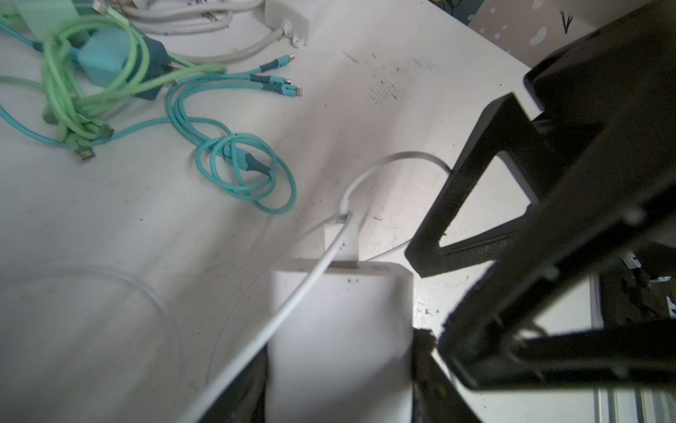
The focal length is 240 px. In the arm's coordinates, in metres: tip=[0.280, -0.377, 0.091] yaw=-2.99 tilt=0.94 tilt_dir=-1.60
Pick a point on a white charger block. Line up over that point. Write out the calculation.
White charger block: at (340, 322)
Where the gripper would land: (334, 344)
Gap right in the picture ~ -0.004 m
Gap up in the picture ~ 0.007 m
Picture right, in the arm's axes = (cos(yaw), sin(yaw)) = (cos(-2.99), sin(-2.99)) = (-0.989, -0.151)
Picture up, in the arm's axes = (-sin(yaw), cos(yaw)) = (0.151, -0.989)
Move = gap right * picture right + gap up * picture up = -0.004 * (-0.989, -0.151) + 0.007 * (0.151, -0.989) = (0.005, -0.006) m
Goal = tip + move = (0.280, -0.377) + (0.005, -0.006) = (0.285, -0.383) m
Distance to move = sqrt(0.005**2 + (-0.006)**2) = 0.008 m
Lined up before the move (within 0.02 m)? 0.008 < 0.02, so yes
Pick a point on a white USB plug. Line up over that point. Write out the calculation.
White USB plug: at (340, 241)
Where the gripper would land: (334, 344)
Gap right in the picture ~ -0.003 m
Gap up in the picture ~ 0.031 m
Picture right, in the arm's axes = (cos(yaw), sin(yaw)) = (cos(-2.99), sin(-2.99)) = (-0.989, -0.151)
Picture up, in the arm's axes = (-sin(yaw), cos(yaw)) = (0.151, -0.989)
Move = gap right * picture right + gap up * picture up = -0.003 * (-0.989, -0.151) + 0.031 * (0.151, -0.989) = (0.008, -0.030) m
Goal = tip + move = (0.280, -0.377) + (0.008, -0.030) = (0.288, -0.407) m
Distance to move = sqrt(0.008**2 + (-0.030)**2) = 0.031 m
Lined up before the move (within 0.02 m)? 0.031 >= 0.02, so no
